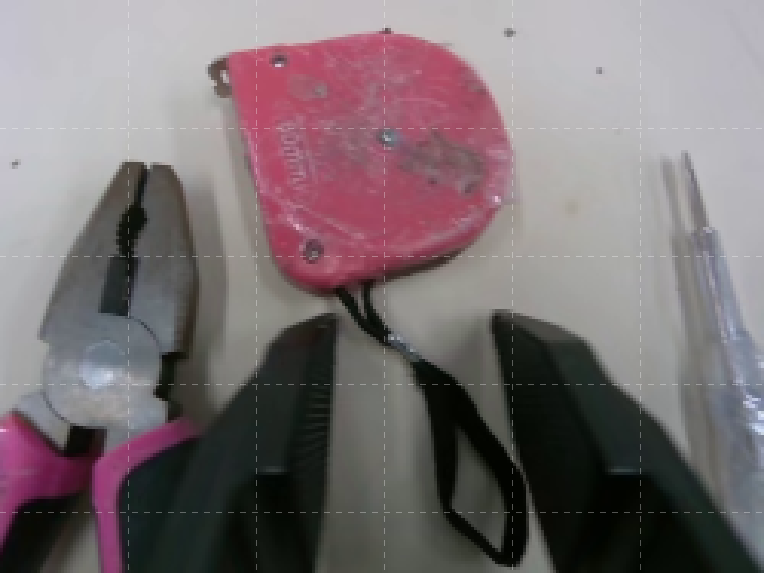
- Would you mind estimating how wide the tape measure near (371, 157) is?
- Just about 0.061 m.
